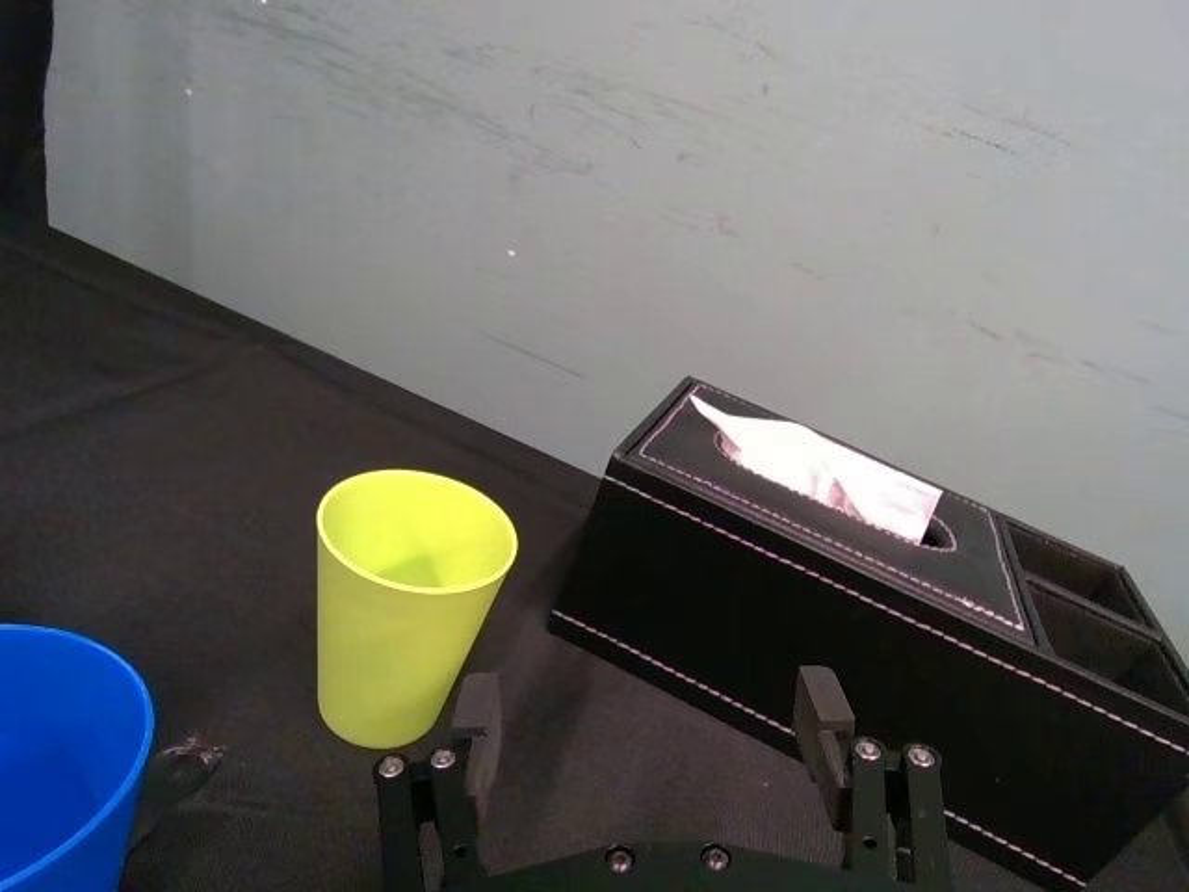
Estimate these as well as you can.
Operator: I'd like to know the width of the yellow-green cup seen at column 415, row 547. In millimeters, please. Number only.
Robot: 53
